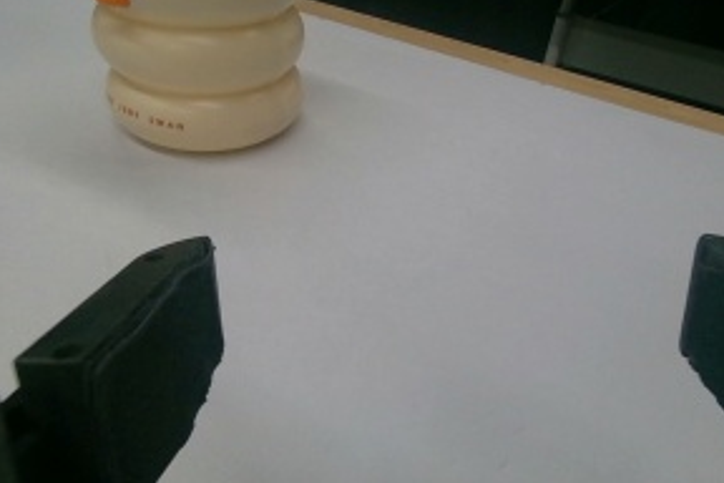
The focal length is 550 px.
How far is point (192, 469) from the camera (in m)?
0.157
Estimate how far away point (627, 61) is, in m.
1.629
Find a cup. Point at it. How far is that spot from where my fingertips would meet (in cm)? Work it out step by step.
Where the fingertips would meet: pixel (444, 258), depth ≈ 11.2 cm
Cup: pixel (199, 38), depth ≈ 24.4 cm
Ahead = object depth - fingertip depth = 24.4 - 11.2 = 13.2 cm
Right of the fingertips ≈ -9.9 cm
Down from the fingertips ≈ -9.0 cm
Straight-line distance = sqrt(ahead^2 + right^2 + down^2) = sqrt(13.2^2 + (-9.9)^2 + (-9.0)^2) = 18.8 cm
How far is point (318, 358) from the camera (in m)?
0.192
